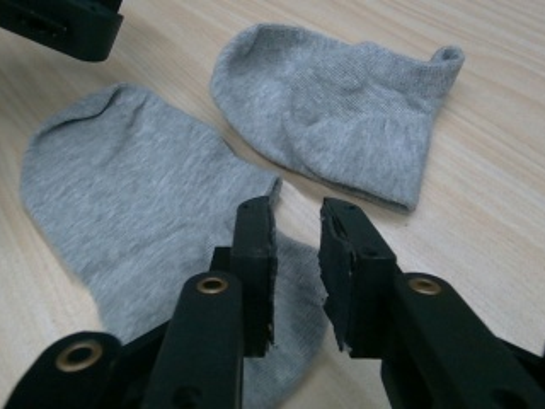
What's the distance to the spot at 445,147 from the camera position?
Around 6.2 inches
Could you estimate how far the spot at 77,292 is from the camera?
Around 5.3 inches
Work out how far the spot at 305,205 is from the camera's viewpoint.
Around 5.8 inches
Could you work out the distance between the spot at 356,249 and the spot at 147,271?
Around 3.5 inches
